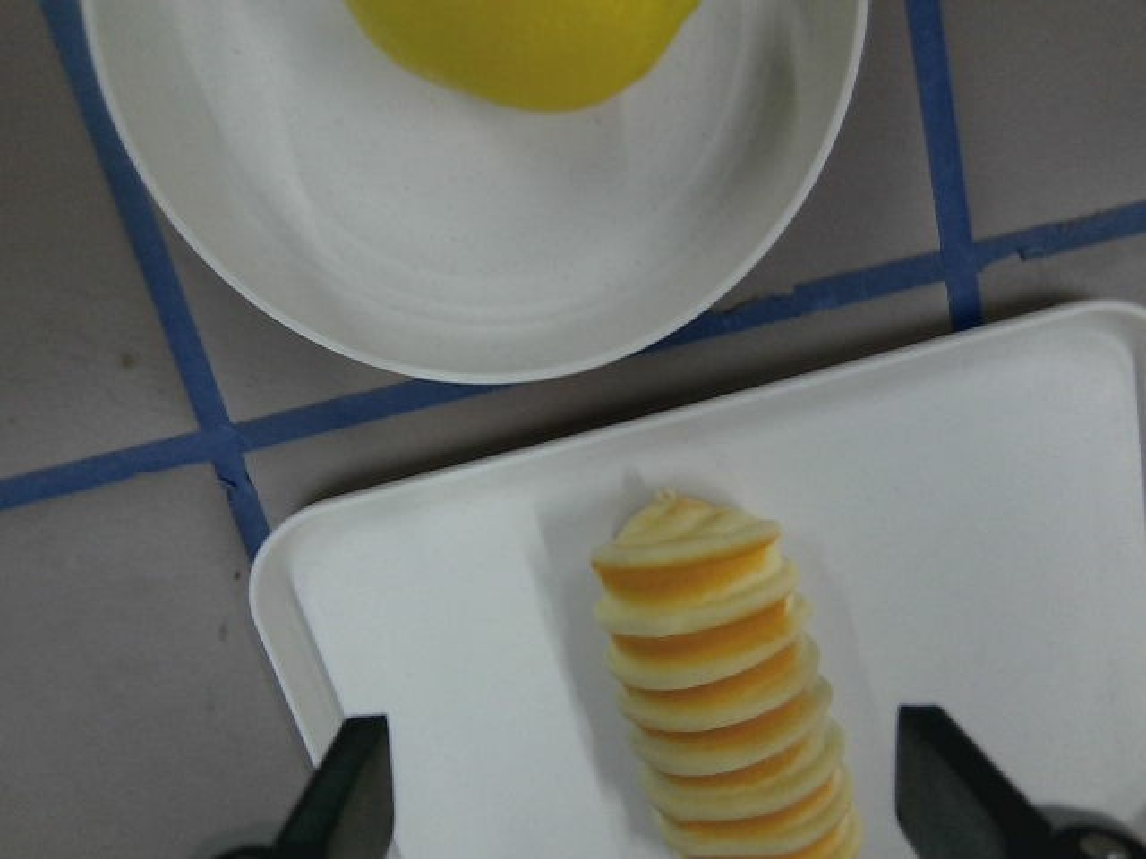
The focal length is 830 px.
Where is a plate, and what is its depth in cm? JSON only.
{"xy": [439, 233], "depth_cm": 24.7}
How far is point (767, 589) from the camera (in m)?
0.245
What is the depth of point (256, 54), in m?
0.232
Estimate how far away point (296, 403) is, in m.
0.264
